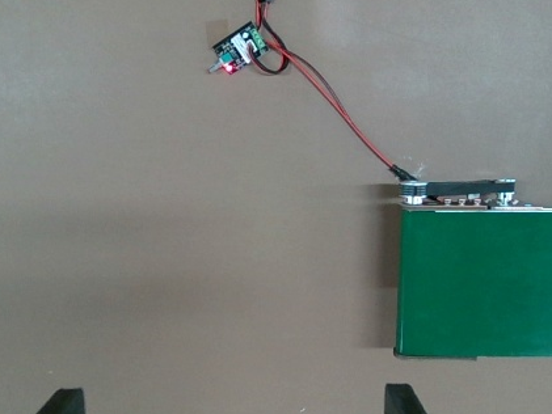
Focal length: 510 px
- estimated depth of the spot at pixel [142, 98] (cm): 55.0
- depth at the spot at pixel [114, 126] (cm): 55.5
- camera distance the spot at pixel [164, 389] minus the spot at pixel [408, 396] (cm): 46.3
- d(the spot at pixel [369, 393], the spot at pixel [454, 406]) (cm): 10.1
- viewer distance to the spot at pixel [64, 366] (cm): 60.0
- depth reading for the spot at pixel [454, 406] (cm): 59.3
